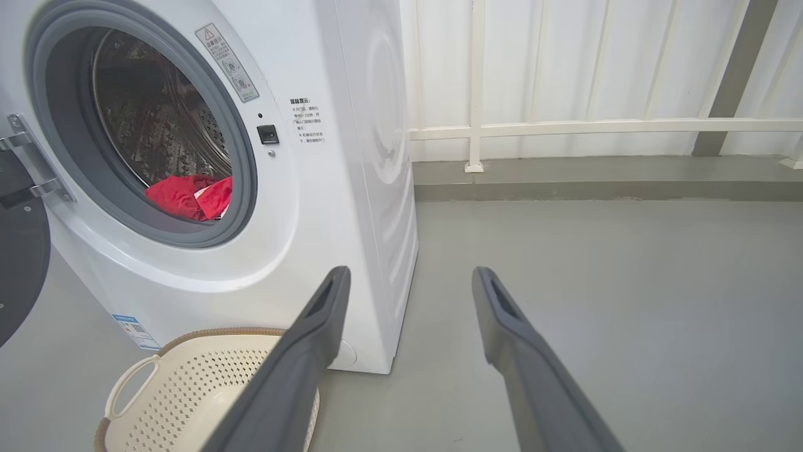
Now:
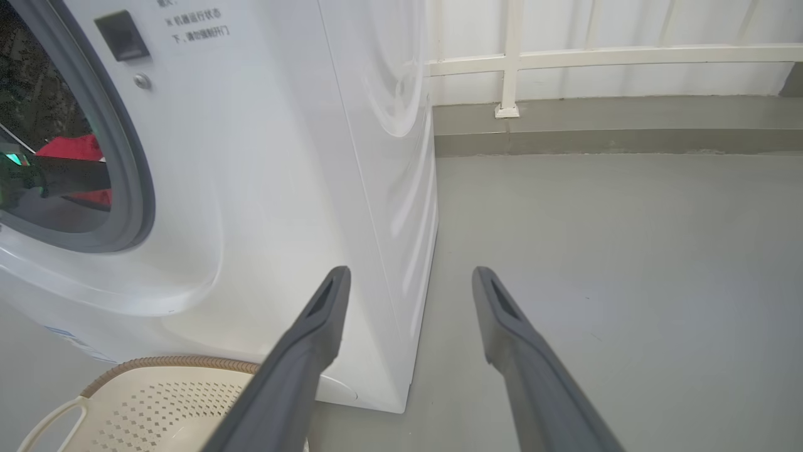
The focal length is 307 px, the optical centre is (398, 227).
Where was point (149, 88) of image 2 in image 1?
[274, 156]
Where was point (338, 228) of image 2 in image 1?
[356, 224]
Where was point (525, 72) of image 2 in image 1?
[489, 137]
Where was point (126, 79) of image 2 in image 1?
[263, 152]
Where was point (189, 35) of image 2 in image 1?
[307, 140]
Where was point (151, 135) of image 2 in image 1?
[265, 177]
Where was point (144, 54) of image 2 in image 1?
[277, 142]
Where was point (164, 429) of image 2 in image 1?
[204, 394]
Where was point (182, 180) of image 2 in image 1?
[275, 200]
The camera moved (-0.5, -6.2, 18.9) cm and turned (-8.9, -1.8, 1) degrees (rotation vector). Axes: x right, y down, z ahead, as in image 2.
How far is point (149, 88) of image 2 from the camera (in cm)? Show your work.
Match in image 1: (274, 156)
Lens distortion: too large to triangulate
Estimated depth ≈ 16.1 cm
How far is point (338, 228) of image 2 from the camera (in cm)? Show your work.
Match in image 1: (356, 224)
Lens distortion: small
Corrected for the turn = (356, 224) rotated by (8.9, 1.8, -1) degrees = (365, 177)
Shift in y = 177 - 228 = -51 px
Pixels from centre = 177 - 227 = -50 px
Depth = (focal length · move down - pixels from centre · move ahead) / shift = (307 · (-6.2) - (-50) · 18.9) / (-51) = (-1903.4 - (-945)) / (-51) = -958.4 / (-51) = 18.8 cm
